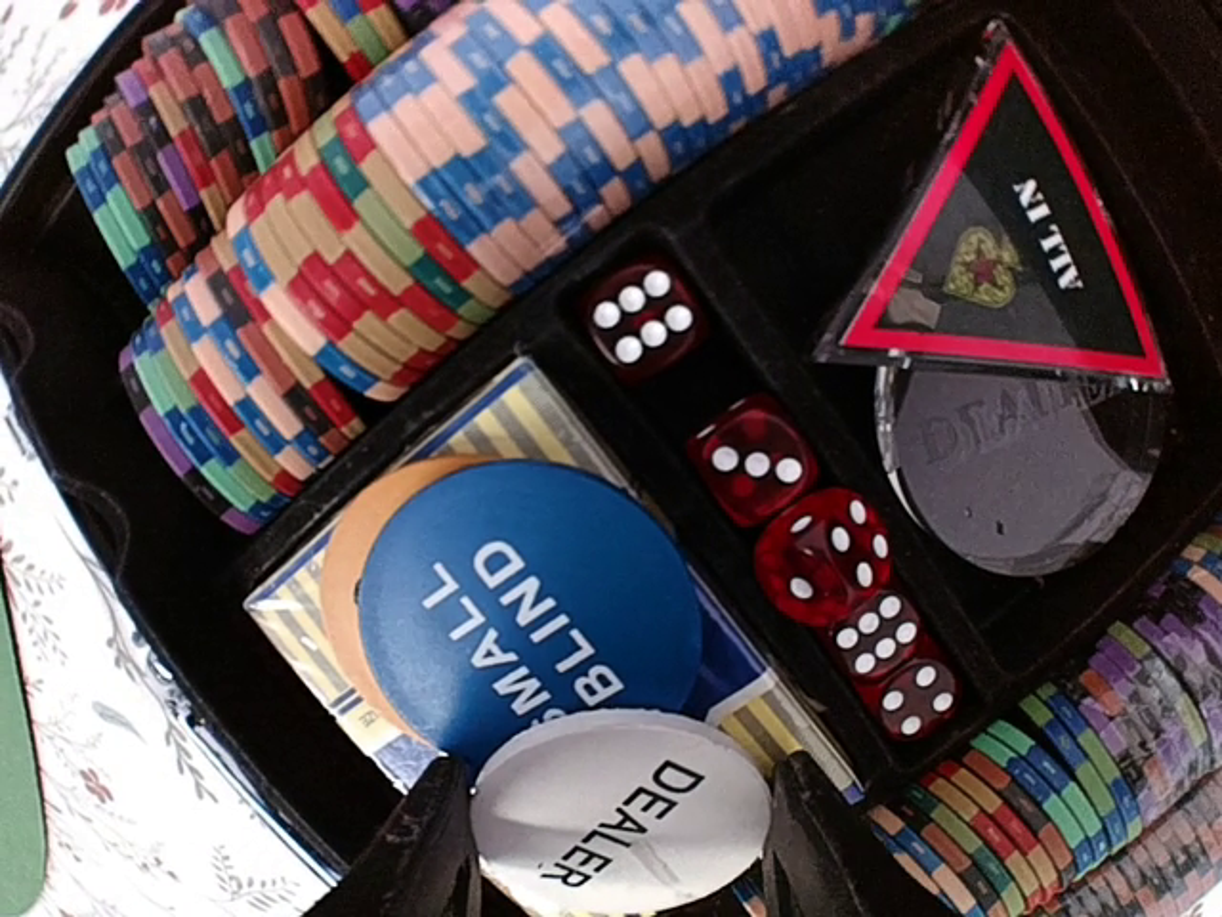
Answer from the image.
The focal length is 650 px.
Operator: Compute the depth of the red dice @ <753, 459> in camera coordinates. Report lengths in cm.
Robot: around 9.3 cm
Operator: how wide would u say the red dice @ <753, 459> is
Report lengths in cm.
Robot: around 1.5 cm
